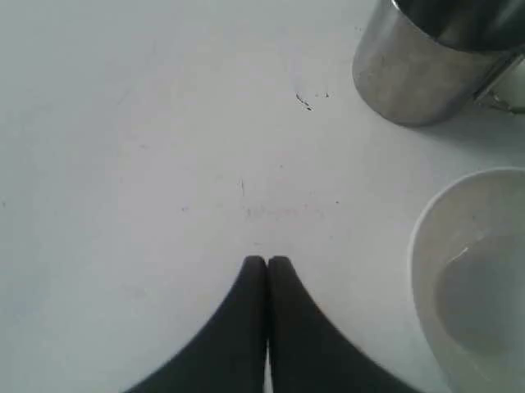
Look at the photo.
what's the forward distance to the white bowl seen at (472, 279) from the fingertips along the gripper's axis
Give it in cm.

Approx. 8.9 cm.

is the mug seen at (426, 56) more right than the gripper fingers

yes

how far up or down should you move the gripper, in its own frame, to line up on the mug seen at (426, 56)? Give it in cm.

Shift 5.8 cm up.

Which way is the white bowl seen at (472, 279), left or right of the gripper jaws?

Right, I think.

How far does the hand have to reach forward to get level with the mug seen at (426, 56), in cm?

10.5 cm in the pointing direction.

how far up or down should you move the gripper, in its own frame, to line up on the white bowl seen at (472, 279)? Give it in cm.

You'd move 5.8 cm down.

